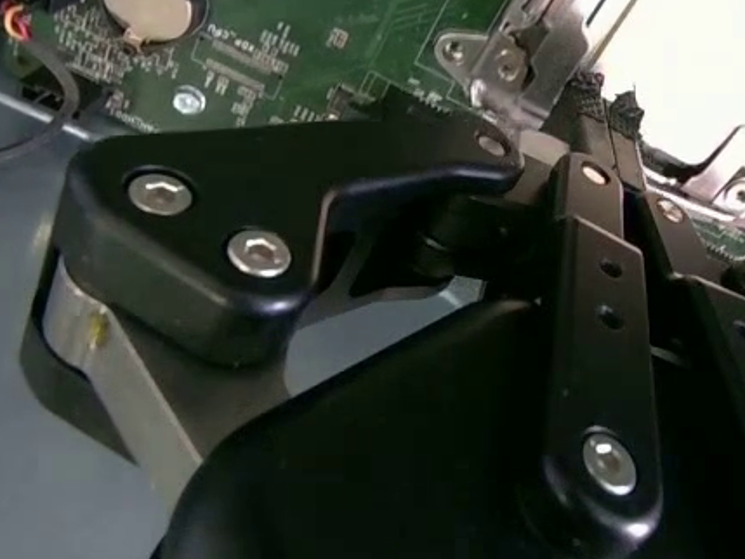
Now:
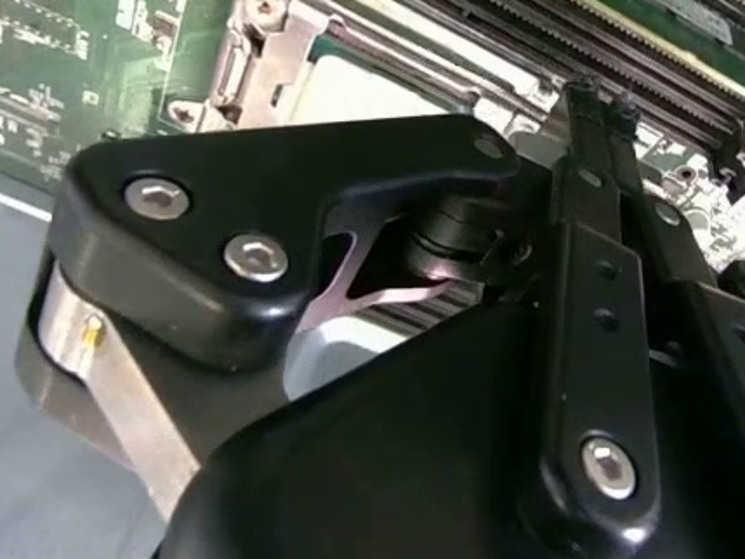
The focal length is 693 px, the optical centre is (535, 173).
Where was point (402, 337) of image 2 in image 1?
hidden
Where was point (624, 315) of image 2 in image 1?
on the gripper
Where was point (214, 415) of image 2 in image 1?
on the gripper
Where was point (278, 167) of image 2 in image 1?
on the gripper
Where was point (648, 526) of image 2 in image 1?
on the gripper
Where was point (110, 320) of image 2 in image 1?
on the gripper
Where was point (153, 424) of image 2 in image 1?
on the gripper
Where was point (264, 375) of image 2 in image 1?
on the gripper
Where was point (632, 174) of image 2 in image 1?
on the gripper
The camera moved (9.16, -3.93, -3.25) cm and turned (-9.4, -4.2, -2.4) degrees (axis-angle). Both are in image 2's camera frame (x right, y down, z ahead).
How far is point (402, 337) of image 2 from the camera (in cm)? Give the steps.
In image 1: hidden, so can't triangulate
Depth ≈ 25.4 cm
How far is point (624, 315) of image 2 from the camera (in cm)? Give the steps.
In image 1: it moves with the camera, so can't triangulate
Depth ≈ 8.4 cm
